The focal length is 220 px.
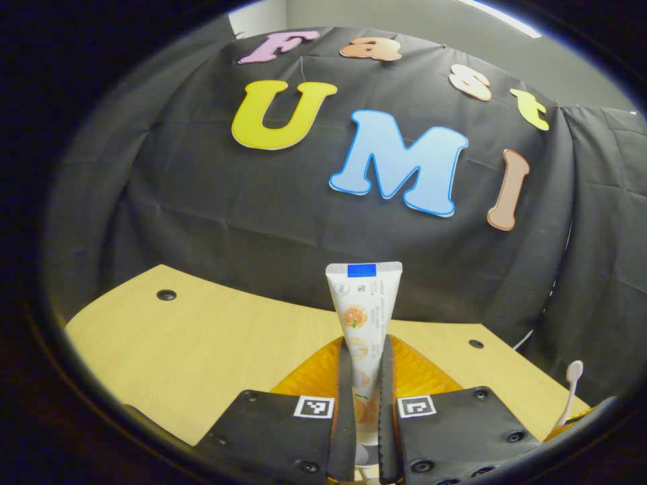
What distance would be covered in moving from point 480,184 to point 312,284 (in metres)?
0.621

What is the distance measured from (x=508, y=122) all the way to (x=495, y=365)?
0.903 metres

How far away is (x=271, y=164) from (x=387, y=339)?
57.4 cm

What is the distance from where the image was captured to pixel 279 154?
0.551 meters

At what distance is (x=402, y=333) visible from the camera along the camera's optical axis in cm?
53.7

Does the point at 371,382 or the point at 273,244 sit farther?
the point at 273,244

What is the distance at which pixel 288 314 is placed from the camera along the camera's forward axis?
1.831ft

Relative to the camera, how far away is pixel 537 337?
17.42 inches

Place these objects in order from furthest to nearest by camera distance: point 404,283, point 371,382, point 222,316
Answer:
1. point 404,283
2. point 222,316
3. point 371,382

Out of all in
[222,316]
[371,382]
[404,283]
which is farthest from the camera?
[404,283]

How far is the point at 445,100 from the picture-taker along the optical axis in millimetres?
451

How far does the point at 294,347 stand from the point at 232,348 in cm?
13.7

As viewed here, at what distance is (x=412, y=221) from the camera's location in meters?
0.562

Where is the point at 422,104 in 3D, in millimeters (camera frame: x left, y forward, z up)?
(-265, 465, 477)

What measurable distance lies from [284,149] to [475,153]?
56.5cm

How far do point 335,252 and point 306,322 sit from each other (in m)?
0.228

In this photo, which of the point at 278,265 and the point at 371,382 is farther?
the point at 278,265

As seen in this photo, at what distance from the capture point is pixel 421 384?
68 millimetres

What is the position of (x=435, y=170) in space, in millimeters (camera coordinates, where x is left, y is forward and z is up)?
(-304, 517, 238)

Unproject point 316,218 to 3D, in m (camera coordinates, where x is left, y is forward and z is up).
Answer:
(0.020, 0.581, 0.073)

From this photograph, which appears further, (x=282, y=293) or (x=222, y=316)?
(x=282, y=293)

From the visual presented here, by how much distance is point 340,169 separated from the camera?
1.808 ft

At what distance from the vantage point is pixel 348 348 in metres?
0.113
